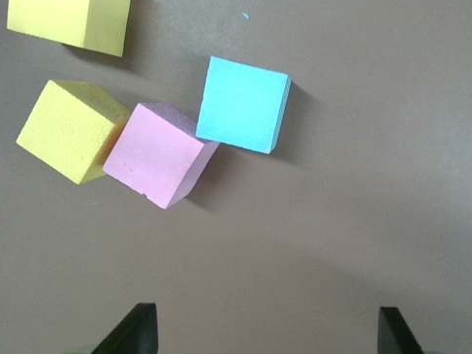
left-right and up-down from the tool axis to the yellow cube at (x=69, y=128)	left by 163 millimetres, up by 94 millimetres
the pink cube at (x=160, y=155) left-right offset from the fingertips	left by 93 millimetres
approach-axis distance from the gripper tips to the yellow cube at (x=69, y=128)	134 millimetres
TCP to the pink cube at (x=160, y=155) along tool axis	136 millimetres
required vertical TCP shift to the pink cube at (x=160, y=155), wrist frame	up by 72 millimetres
